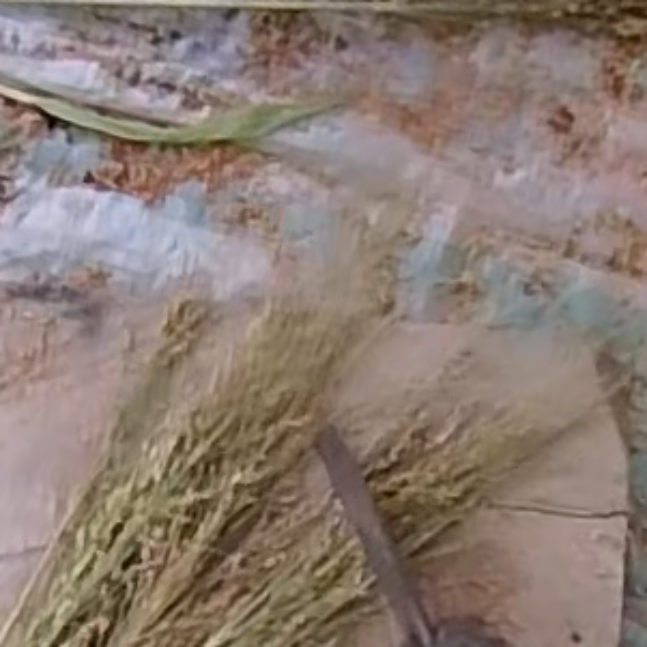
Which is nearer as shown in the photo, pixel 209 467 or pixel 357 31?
pixel 209 467

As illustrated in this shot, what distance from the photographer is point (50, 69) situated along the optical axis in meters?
0.759

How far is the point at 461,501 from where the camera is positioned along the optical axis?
26.45 inches

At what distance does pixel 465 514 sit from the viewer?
2.207ft

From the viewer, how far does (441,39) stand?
0.774m

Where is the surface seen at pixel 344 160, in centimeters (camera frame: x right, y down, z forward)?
(1.4, -9.8, 75.3)

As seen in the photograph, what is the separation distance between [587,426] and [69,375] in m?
0.294

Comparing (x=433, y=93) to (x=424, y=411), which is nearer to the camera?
(x=424, y=411)

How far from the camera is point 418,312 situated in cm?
74.2

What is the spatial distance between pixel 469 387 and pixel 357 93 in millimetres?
206

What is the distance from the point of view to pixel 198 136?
75.7cm

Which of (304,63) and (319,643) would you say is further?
(304,63)

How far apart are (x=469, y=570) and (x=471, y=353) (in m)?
0.124

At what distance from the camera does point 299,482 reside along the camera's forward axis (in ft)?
2.207

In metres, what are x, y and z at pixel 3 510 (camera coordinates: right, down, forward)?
(-0.176, 0.103, 0.664)

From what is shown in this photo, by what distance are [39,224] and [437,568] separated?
31.1 centimetres

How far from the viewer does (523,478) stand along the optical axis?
678 mm

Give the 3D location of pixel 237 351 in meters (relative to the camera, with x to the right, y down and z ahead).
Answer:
(-0.047, 0.016, 0.671)

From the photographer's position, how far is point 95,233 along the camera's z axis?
0.739 metres

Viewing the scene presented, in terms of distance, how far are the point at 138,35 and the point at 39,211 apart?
12.5 centimetres

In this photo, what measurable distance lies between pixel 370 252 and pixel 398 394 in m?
0.099
